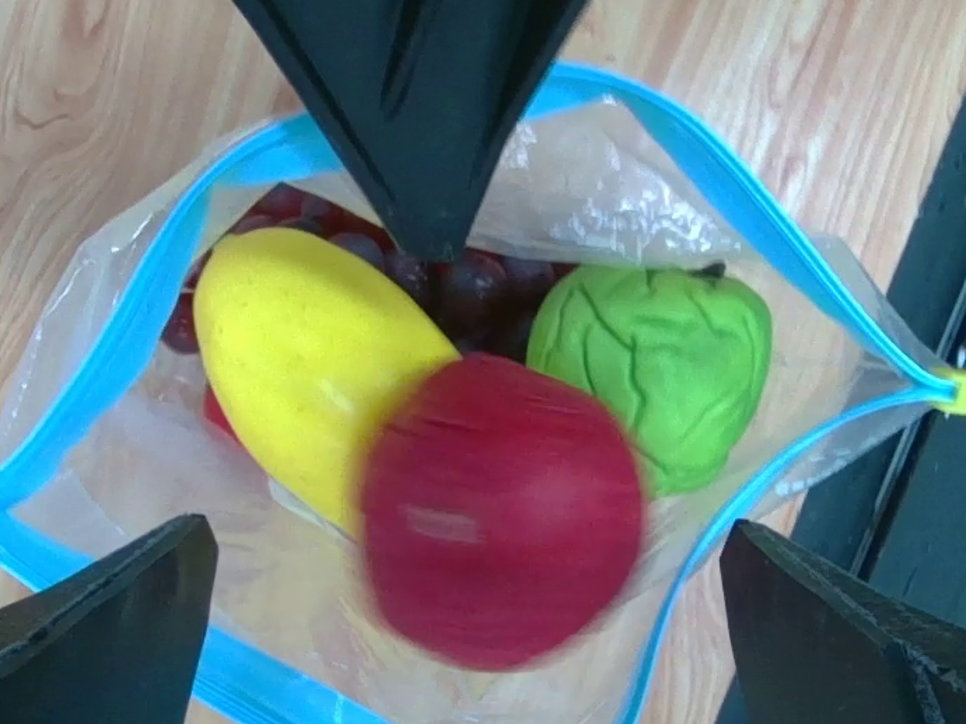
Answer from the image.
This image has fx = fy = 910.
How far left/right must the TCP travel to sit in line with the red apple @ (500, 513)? To be in line with the red apple @ (500, 513), the fingertips should slide 0.6 cm to the right.
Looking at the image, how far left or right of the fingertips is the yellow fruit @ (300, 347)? The lateral shift required before the jaws line up with the yellow fruit @ (300, 347) is 4.1 cm to the left.
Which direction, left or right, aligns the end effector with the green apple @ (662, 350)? To reach the green apple @ (662, 350), the hand has to go right.
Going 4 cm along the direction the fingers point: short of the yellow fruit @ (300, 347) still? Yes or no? Yes
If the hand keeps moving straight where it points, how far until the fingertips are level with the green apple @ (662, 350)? The along-axis distance from the fingertips to the green apple @ (662, 350) works out to 8.1 cm.
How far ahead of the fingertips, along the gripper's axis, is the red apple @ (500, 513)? Along the gripper's pointing direction, the red apple @ (500, 513) lies ahead of the fingertips by 2.4 cm.
